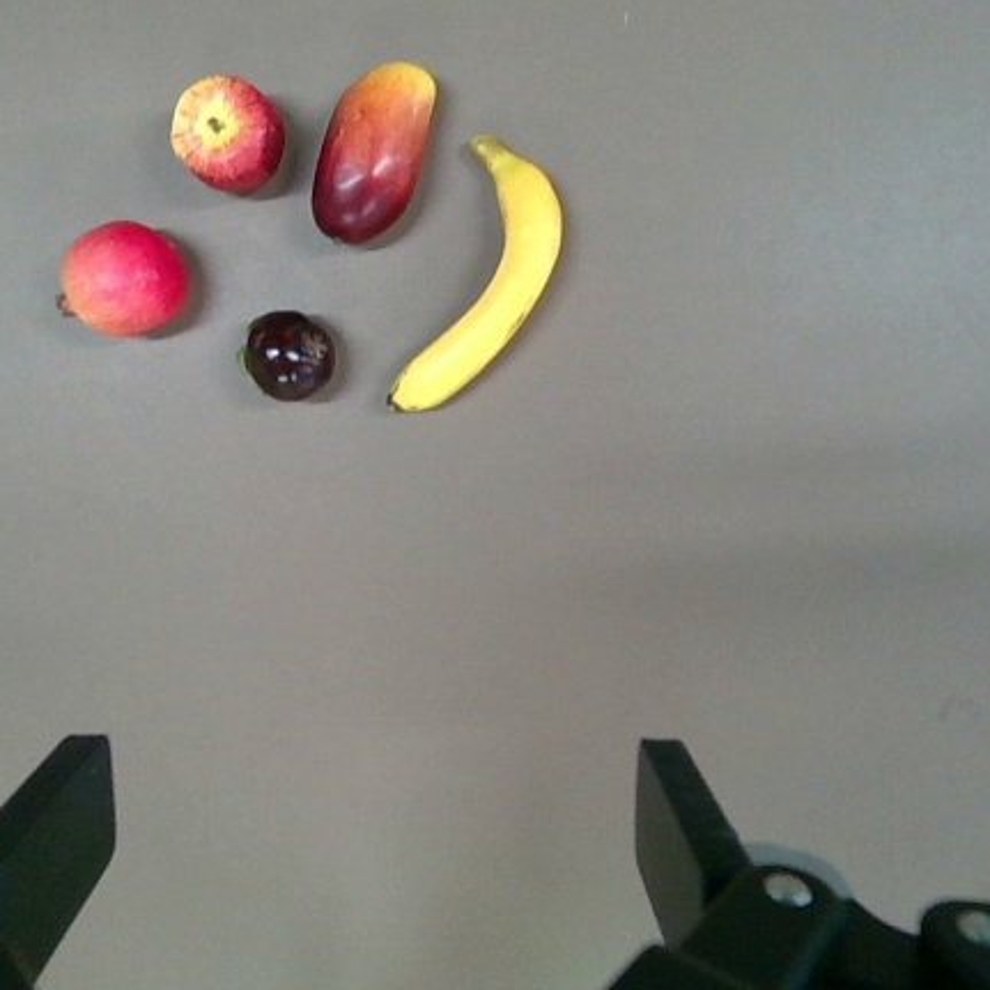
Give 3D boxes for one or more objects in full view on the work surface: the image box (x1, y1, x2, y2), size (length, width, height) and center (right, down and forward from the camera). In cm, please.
red apple: [57, 221, 188, 338], [7.3, 7.0, 6.7], [-24.0, -14.2, 57.2] cm

